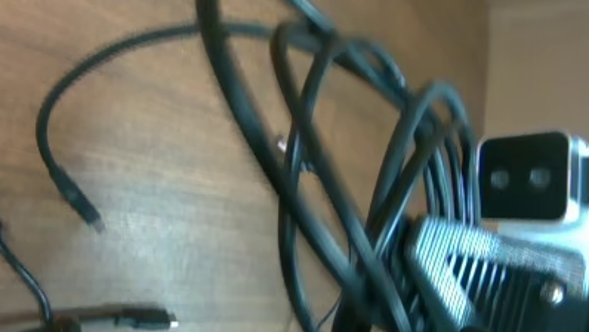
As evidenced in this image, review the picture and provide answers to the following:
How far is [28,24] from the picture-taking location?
217mm

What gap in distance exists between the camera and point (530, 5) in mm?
796

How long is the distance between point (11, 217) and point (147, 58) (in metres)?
0.11

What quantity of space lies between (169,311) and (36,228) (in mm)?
99

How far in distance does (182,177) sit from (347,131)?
20.1cm

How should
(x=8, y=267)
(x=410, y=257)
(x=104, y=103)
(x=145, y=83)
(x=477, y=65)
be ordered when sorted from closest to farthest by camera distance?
(x=410, y=257) → (x=8, y=267) → (x=104, y=103) → (x=145, y=83) → (x=477, y=65)

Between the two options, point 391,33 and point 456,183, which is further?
point 391,33

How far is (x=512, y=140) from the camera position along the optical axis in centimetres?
22.6

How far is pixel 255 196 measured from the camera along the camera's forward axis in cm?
34.7

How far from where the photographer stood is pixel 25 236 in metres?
0.22

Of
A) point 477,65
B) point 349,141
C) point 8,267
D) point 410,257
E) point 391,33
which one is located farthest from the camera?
point 477,65

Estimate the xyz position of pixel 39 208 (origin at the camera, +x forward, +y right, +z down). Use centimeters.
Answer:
(22.2, -12.1, 2.0)

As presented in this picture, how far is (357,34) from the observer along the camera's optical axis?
46.3 centimetres

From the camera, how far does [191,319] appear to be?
0.30 meters

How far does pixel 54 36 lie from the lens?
227mm

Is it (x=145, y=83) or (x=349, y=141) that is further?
(x=349, y=141)

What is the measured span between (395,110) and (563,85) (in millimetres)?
386

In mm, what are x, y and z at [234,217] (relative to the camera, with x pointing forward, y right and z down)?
(330, -42, 35)

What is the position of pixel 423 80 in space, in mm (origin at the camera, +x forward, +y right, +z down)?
(597, 158, -104)

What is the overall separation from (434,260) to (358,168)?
0.33 metres

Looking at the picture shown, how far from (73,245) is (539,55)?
0.78 m

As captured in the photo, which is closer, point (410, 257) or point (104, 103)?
point (410, 257)

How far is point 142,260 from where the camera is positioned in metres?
0.27
